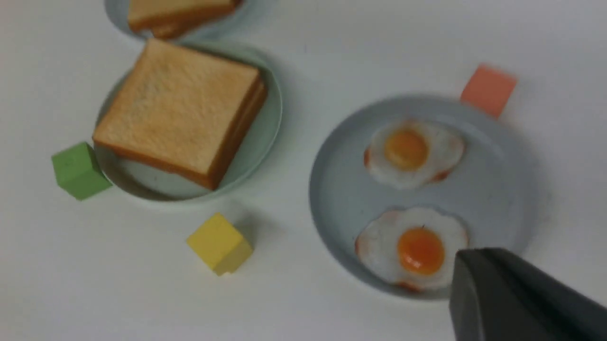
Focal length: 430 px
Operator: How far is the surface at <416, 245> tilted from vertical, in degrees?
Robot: 87 degrees.
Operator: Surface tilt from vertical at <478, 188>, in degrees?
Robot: 90 degrees.
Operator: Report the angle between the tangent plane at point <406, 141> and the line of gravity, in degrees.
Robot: 89 degrees.
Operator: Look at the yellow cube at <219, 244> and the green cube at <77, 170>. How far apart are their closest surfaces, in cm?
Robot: 12cm.
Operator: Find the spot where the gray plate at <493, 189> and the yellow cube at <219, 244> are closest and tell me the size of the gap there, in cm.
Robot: 6cm.
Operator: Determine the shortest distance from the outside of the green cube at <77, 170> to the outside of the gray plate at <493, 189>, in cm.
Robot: 19cm.
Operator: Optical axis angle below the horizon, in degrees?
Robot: 62 degrees.
